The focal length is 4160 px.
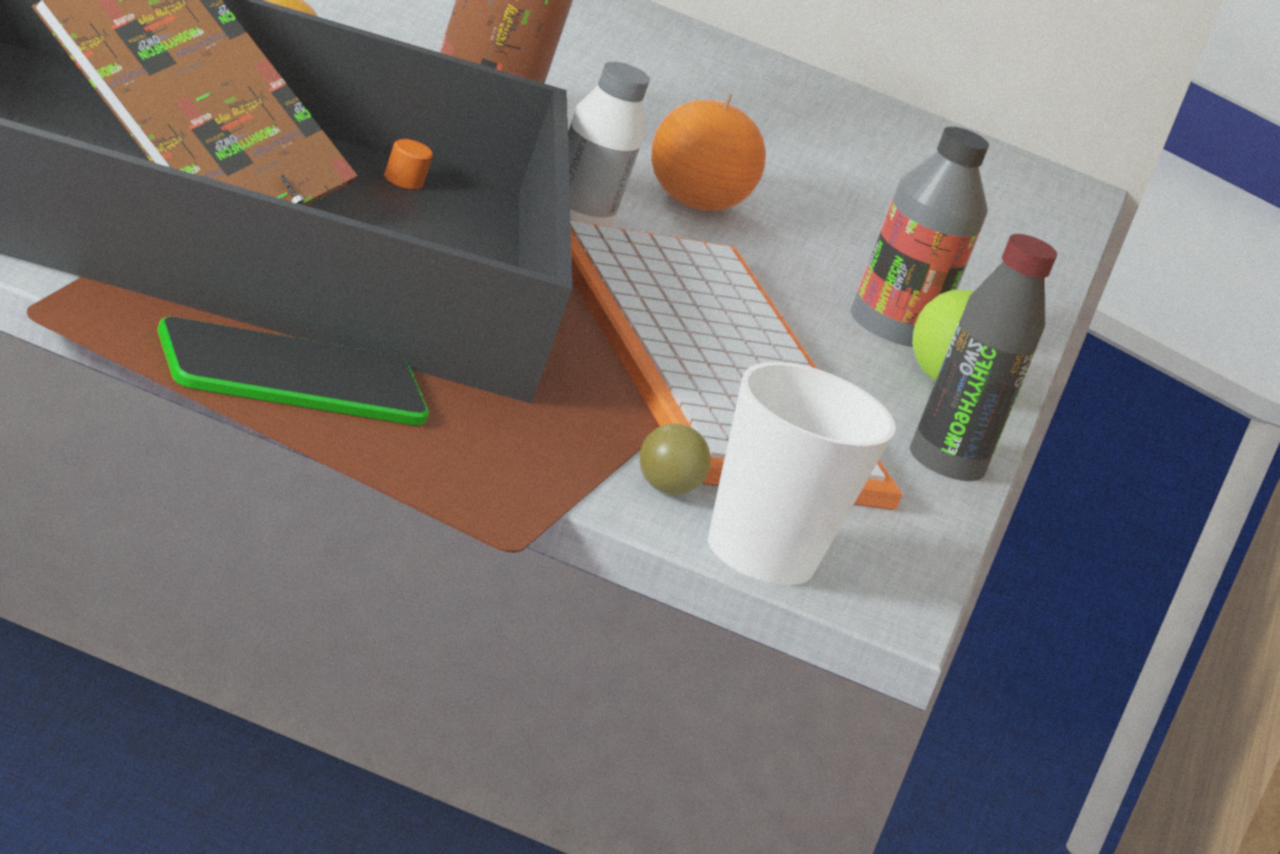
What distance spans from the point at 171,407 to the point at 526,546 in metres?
1.08

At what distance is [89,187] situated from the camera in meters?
2.29

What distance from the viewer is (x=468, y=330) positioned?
233.4 cm

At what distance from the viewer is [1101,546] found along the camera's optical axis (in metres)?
4.13

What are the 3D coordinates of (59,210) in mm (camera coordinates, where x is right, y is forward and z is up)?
(-320, 2295, 119)

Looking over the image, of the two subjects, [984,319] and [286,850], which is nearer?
[984,319]

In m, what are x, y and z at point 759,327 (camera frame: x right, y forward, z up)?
(0.072, 2.523, 0.060)

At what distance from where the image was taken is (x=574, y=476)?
2291 mm

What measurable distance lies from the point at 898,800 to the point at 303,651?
56.9 cm

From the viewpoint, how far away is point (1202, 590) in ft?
11.30

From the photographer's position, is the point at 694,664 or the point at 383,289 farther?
the point at 694,664

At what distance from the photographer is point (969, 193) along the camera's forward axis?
8.445ft

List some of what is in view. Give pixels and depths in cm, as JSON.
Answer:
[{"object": "phone", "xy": [291, 371], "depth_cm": 227.4}]

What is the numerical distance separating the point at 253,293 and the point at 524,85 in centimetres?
32.8

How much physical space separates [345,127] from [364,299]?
0.29 meters

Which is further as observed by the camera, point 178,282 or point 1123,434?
point 1123,434

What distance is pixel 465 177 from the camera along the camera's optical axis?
2608 millimetres

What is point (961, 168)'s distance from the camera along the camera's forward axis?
8.438ft
